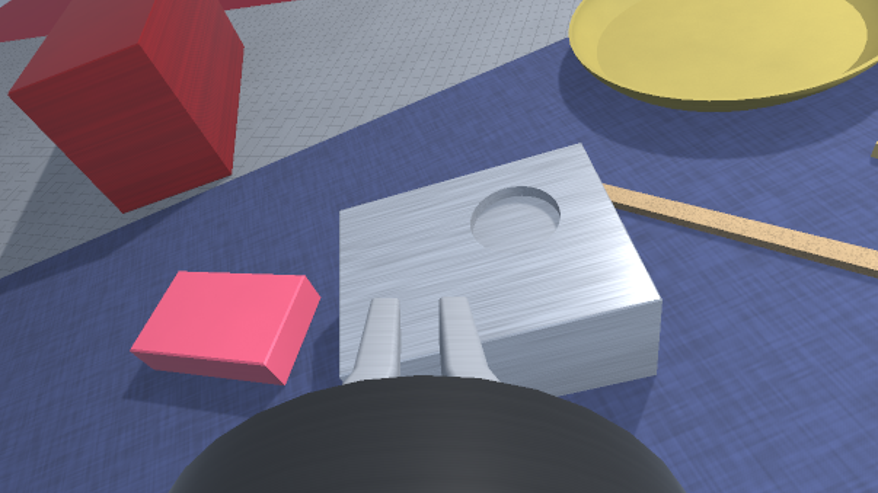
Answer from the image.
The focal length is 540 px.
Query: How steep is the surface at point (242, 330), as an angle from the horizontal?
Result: 0°
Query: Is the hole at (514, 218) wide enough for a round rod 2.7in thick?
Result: no
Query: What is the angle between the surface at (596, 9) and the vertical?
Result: 38°
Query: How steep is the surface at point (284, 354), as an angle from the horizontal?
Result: 90°
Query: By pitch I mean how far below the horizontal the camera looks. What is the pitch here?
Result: 48°
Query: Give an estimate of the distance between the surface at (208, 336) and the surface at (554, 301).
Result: 5.9in
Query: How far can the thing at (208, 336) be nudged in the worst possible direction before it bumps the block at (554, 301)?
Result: 1.1in
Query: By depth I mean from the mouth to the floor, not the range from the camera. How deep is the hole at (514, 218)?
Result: 0.2in
